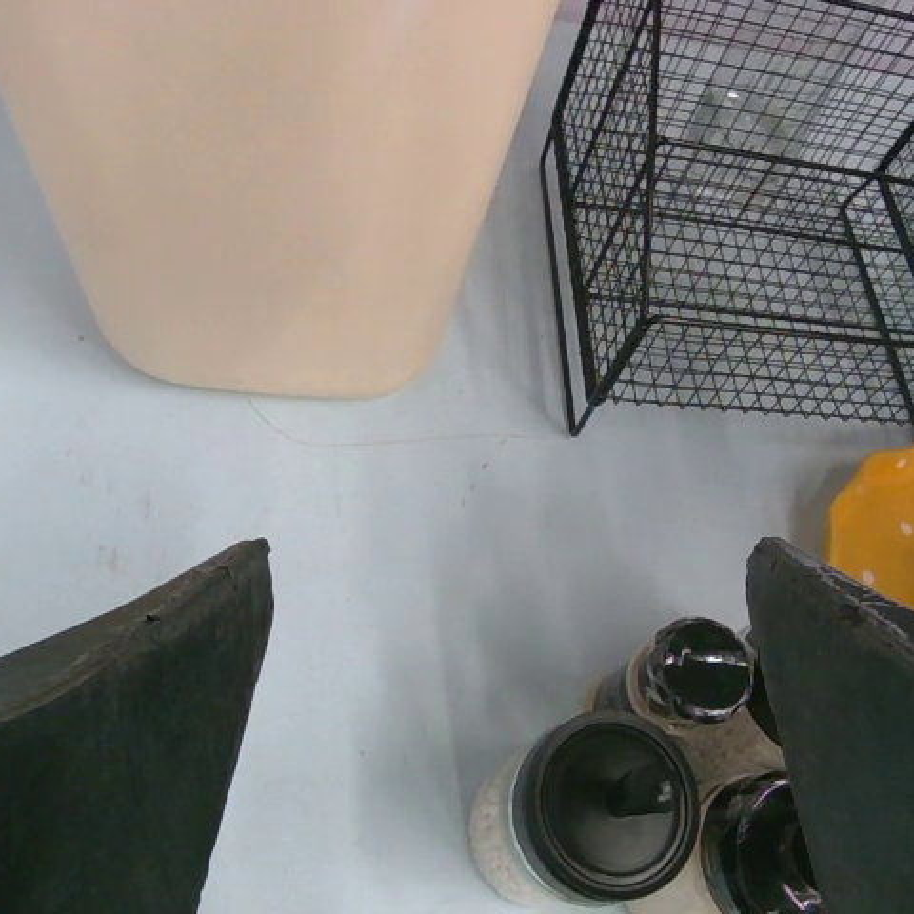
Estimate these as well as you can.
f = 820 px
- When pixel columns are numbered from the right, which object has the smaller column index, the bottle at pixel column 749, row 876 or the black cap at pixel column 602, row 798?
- the bottle
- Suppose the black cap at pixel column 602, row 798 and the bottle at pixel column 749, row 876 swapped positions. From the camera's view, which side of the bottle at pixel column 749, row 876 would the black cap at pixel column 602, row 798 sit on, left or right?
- right
